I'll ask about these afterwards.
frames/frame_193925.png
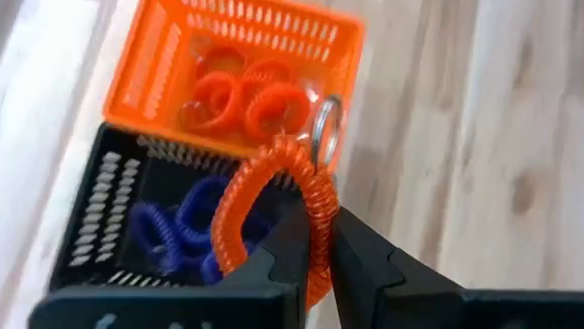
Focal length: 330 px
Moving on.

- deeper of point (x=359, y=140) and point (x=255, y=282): point (x=359, y=140)
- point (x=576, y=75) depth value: 30.1 cm
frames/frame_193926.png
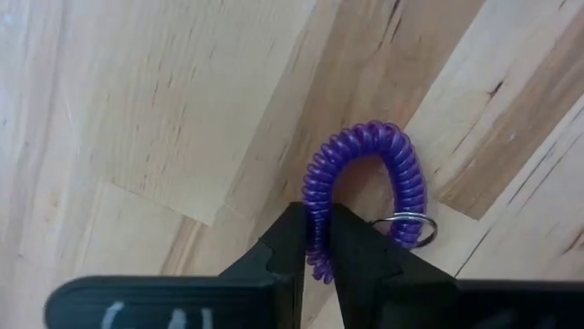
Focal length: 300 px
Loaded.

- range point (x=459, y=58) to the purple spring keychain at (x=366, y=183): 4.5 cm
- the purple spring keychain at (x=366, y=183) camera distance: 9.8 cm
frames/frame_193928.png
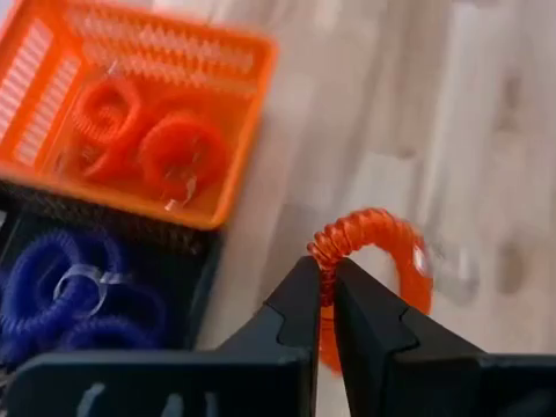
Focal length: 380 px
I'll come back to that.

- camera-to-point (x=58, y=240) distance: 21.5 cm
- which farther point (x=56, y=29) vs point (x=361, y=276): point (x=56, y=29)
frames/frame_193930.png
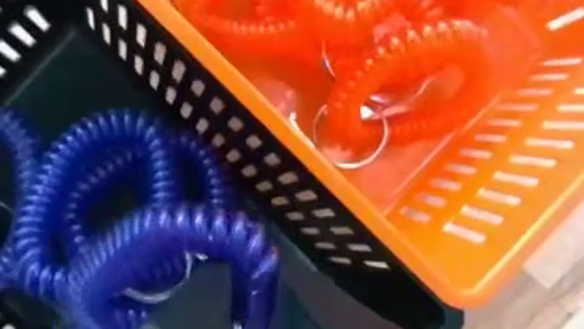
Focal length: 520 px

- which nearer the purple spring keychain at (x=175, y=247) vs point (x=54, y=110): the purple spring keychain at (x=175, y=247)
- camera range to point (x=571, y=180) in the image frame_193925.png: 28.5 cm
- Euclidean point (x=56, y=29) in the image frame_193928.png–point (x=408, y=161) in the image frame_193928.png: 24.7 cm
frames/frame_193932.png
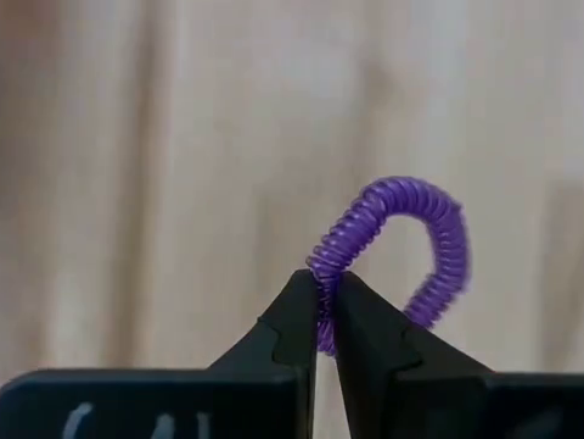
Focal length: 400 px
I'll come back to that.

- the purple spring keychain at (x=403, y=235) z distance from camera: 19.0 cm
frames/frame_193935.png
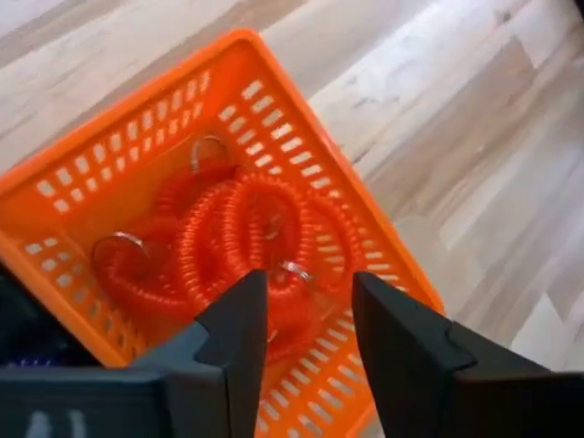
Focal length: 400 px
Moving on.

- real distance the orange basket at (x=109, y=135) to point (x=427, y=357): 11.9 cm
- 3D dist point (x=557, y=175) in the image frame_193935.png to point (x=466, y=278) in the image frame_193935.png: 13.4 cm
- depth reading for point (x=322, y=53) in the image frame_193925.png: 25.9 cm
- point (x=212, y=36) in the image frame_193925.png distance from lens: 26.9 cm
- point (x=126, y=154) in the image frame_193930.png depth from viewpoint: 14.7 cm
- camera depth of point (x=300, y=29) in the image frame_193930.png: 15.1 cm
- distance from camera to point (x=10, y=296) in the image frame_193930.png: 15.7 cm
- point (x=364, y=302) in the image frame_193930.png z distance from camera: 16.0 cm
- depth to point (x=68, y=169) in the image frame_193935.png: 13.0 cm
